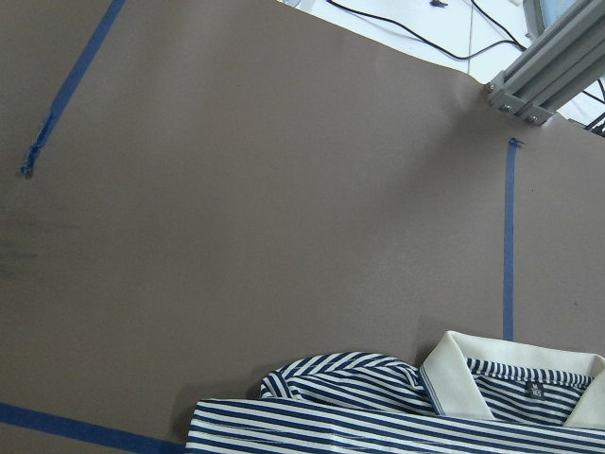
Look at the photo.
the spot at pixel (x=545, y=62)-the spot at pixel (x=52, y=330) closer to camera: the spot at pixel (x=52, y=330)
